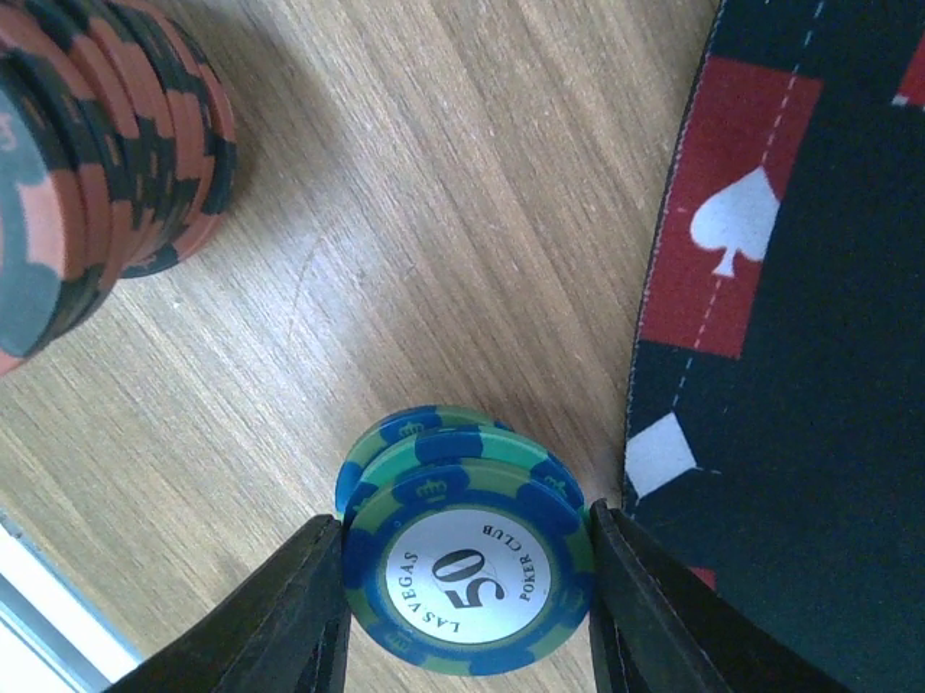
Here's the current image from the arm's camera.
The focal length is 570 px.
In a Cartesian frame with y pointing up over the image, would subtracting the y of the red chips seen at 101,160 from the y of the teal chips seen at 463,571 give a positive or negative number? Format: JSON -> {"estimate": "negative"}
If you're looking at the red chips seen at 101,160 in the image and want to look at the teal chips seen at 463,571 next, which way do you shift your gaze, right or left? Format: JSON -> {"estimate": "right"}
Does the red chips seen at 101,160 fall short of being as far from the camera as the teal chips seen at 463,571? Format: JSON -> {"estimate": "yes"}
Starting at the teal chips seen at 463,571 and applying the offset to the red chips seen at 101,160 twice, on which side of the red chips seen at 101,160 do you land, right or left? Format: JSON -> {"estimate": "left"}
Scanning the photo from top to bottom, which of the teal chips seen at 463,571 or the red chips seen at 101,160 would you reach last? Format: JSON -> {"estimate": "the teal chips"}
